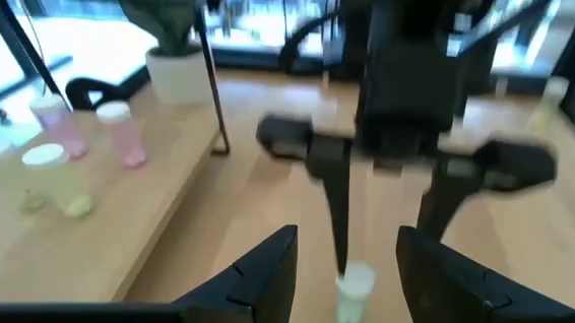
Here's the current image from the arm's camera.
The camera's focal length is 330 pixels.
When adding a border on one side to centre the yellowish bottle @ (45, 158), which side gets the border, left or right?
Left.
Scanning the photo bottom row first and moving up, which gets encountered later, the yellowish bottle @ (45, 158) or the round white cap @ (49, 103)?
The round white cap.
